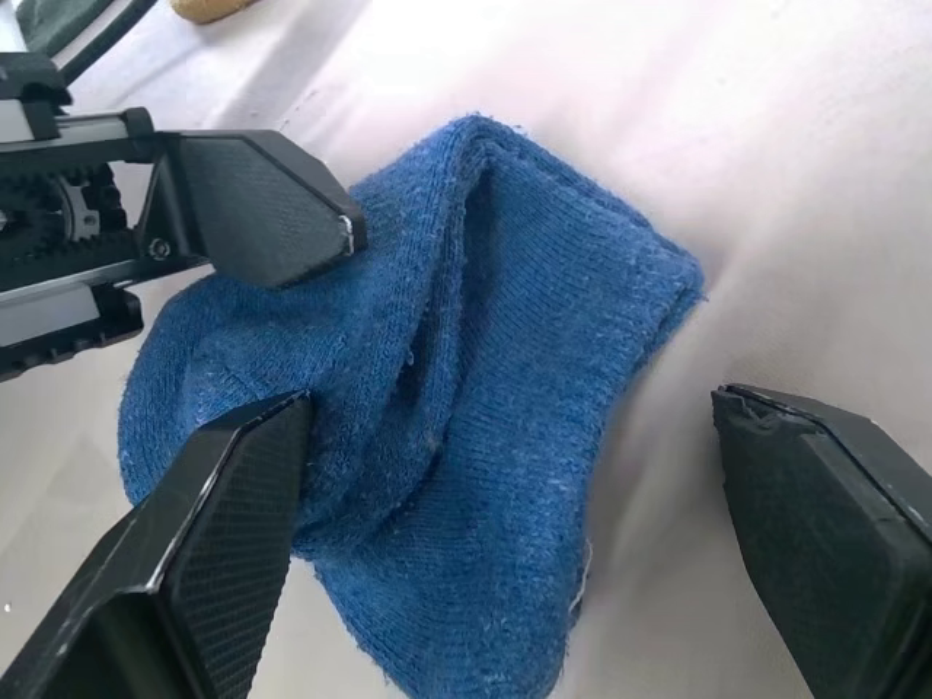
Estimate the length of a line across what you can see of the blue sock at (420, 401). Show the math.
True size ~ 8.8 cm
Edge pixels: (313, 563), (574, 172)
Size in the image = sqrt((574 - 313)**2 + (563 - 172)**2) = 470 px
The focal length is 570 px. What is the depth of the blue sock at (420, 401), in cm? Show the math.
Depth = focal length * true size / size in the image = 570 * 8.8 / 470 = 10.7 cm
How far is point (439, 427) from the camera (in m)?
0.103
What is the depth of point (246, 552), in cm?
7.1
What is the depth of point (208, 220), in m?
0.123
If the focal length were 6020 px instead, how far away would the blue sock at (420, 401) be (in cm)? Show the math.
Depth = focal length * true size / size in the image = 6020 * 8.8 / 470 = 112.7 cm
